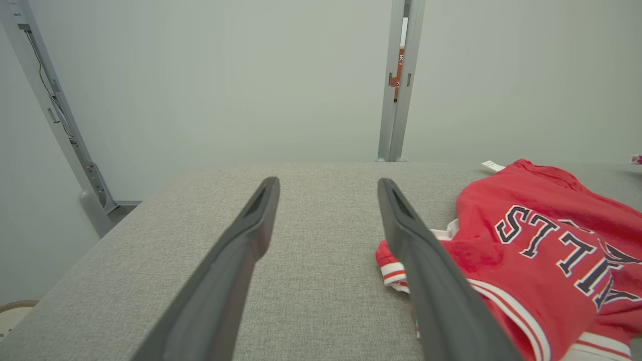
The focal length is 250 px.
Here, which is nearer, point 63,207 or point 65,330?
point 65,330

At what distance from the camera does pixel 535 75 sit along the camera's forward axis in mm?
676

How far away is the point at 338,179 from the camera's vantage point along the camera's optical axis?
0.412m

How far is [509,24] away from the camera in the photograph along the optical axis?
2.032 ft

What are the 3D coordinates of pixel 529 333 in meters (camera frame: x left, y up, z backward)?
(-0.139, -0.108, -0.155)

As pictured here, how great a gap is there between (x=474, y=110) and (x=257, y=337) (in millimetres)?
804

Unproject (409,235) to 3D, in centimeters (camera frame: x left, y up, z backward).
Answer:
(-2.7, -2.0, -7.6)

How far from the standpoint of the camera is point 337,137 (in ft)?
2.533

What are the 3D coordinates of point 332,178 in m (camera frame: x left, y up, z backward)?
(-0.018, -0.010, -0.420)

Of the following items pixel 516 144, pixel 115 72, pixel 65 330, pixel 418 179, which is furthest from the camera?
pixel 516 144

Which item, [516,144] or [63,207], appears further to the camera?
[516,144]

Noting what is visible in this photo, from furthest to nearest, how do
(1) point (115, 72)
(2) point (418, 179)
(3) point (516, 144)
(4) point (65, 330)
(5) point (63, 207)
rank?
(3) point (516, 144) → (1) point (115, 72) → (5) point (63, 207) → (2) point (418, 179) → (4) point (65, 330)

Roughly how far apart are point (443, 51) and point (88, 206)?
1.055m

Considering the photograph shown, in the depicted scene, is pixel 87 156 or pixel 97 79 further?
pixel 87 156

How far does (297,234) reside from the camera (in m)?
0.295

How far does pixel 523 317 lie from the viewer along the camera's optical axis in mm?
163

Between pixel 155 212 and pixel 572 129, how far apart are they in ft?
3.735

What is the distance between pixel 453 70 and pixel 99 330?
0.851 m

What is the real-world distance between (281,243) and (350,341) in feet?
0.409

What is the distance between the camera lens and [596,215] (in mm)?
280

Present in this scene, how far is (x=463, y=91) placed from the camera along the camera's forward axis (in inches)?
27.63

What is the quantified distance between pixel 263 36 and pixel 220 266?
706mm

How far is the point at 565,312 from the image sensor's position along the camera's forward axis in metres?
0.169
